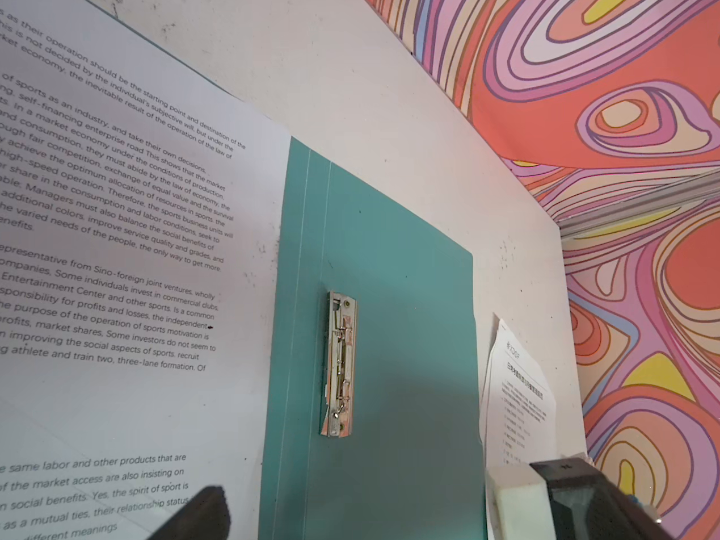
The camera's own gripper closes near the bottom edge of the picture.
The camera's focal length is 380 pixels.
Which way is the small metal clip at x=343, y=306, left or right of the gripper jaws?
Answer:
Left.
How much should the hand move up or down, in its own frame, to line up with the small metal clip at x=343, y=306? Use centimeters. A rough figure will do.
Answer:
5 cm down.
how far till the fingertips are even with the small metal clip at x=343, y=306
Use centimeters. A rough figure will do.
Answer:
About 20 cm.
